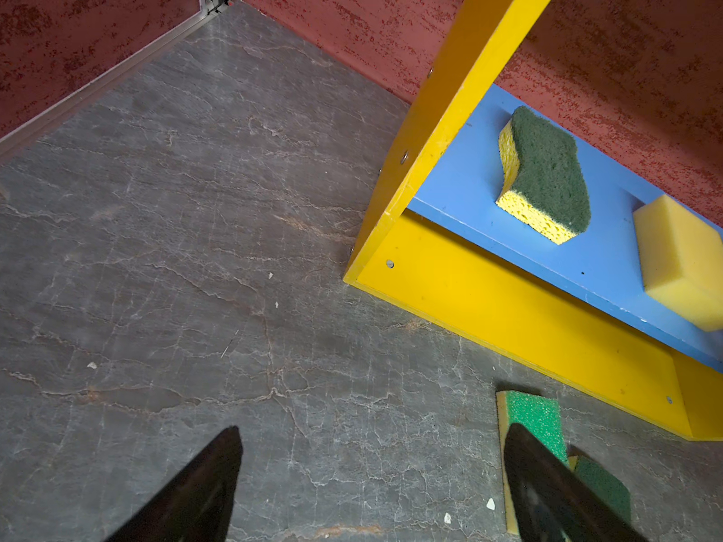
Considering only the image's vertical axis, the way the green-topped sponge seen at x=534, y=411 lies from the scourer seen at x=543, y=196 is down.
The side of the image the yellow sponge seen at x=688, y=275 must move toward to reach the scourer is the left.
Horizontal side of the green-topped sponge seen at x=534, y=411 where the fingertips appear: left
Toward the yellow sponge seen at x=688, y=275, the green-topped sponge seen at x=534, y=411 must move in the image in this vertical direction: up.
